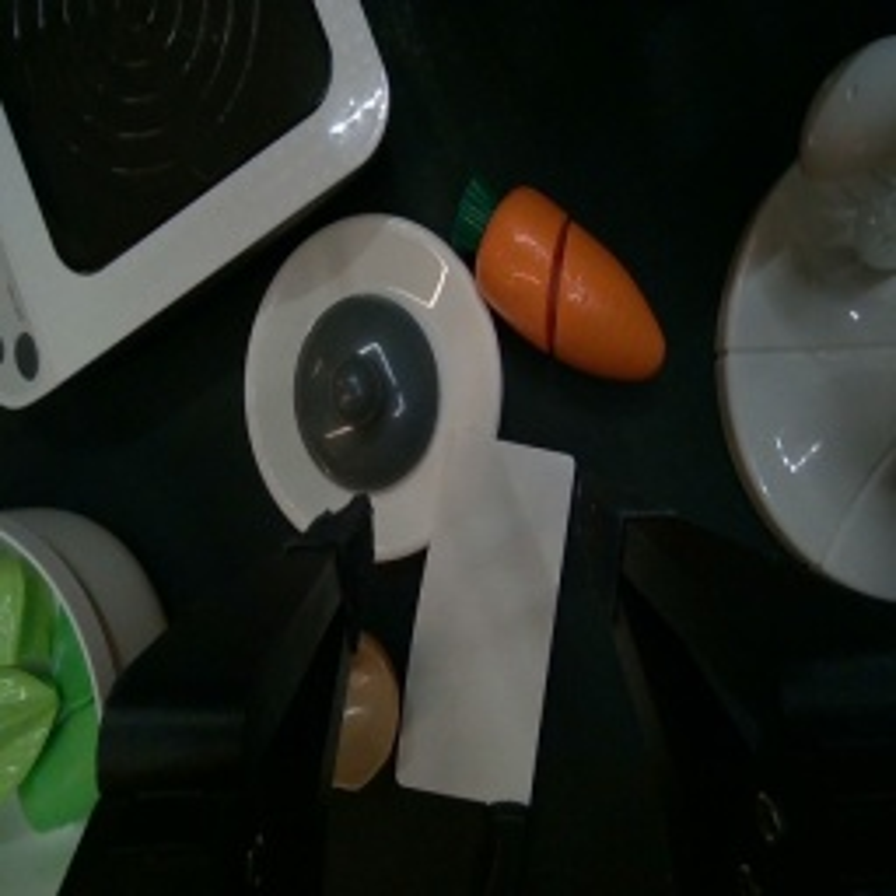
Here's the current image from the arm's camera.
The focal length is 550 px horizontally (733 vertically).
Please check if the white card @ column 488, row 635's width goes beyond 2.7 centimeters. yes
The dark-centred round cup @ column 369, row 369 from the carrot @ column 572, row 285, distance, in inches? Roughly 3.0 inches.
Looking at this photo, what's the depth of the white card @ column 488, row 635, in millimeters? About 214 millimeters from the camera.
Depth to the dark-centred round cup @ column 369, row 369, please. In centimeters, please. It's 20.6 centimeters away.
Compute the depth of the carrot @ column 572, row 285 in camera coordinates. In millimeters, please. I'd say 194 millimeters.
